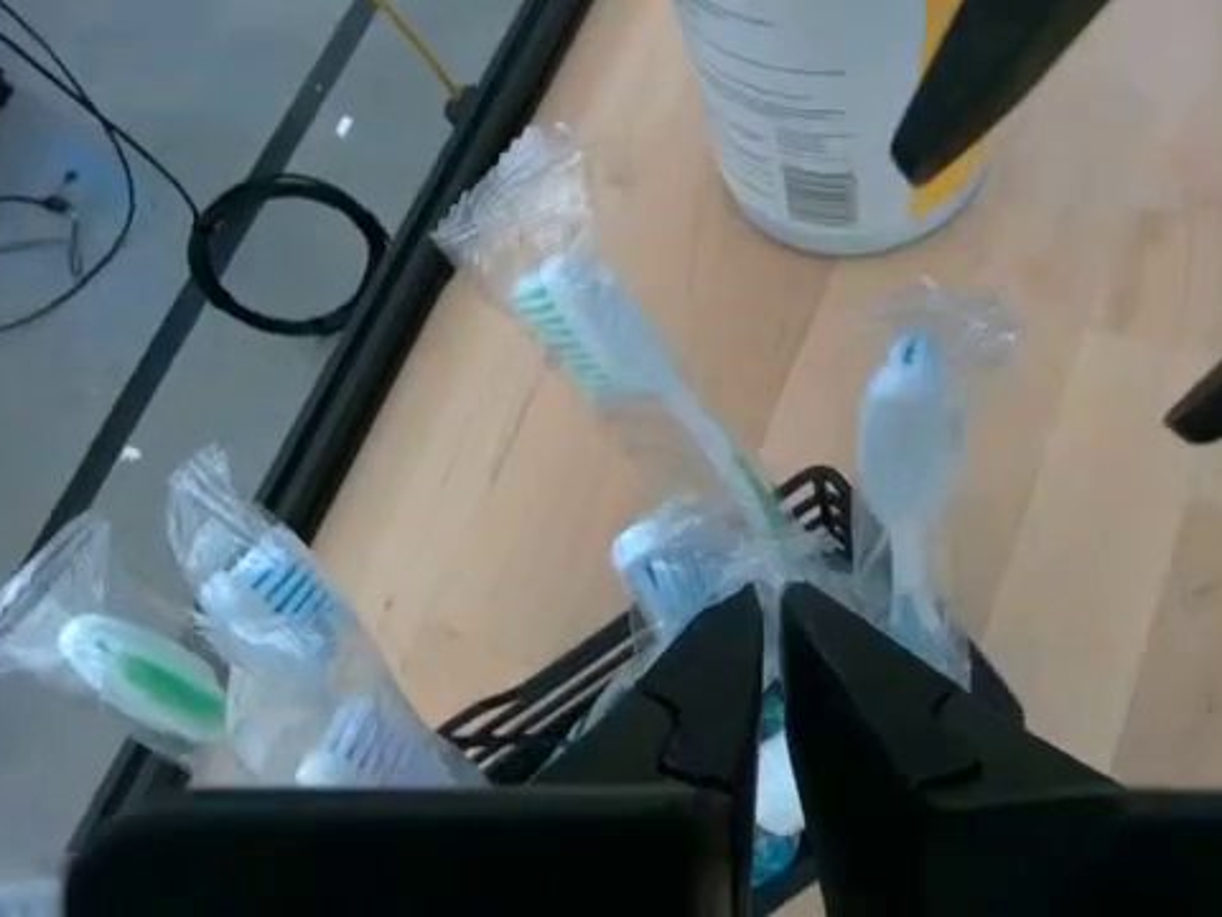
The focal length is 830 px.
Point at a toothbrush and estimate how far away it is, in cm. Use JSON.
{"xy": [148, 676], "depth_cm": 13.3}
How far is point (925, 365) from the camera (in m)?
0.111
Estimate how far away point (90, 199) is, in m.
1.634
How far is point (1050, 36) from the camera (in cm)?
8.2
